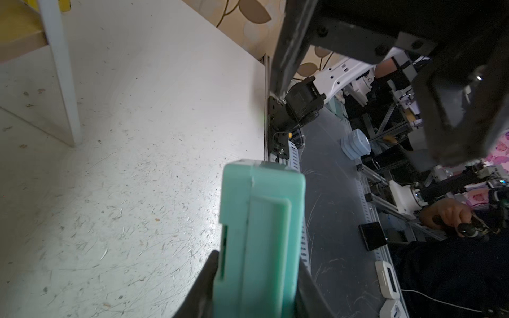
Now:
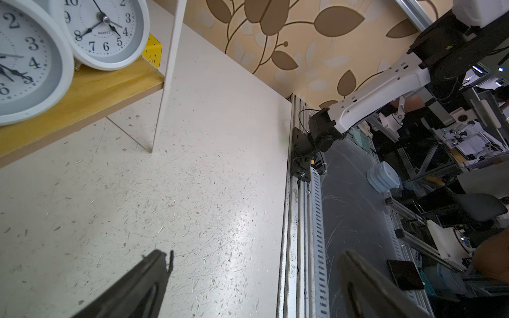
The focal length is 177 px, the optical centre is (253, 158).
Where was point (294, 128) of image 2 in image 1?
[269, 97]
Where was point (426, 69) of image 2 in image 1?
moved
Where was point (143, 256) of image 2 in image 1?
[80, 298]
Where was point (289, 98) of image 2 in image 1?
[262, 59]
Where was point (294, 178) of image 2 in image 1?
[272, 156]
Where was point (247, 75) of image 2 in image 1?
[208, 28]
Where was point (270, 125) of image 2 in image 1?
[241, 95]
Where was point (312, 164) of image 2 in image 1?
[289, 138]
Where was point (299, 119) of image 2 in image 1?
[275, 86]
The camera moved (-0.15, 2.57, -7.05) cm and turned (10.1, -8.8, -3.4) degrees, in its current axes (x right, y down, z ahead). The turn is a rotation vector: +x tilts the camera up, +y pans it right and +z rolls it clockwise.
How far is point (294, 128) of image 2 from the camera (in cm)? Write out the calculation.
Match in image 1: (269, 97)
Lens distortion: small
Corrected for the turn = (269, 97) rotated by (-10.1, 8.8, 3.4) degrees = (298, 131)
Parallax in x = 298 − 294 = 4 px, too small to triangulate
Depth by eye ≈ 61.6 cm
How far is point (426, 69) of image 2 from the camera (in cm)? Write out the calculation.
Match in image 1: it moved, so can't triangulate
Depth by eye ≈ 32.9 cm
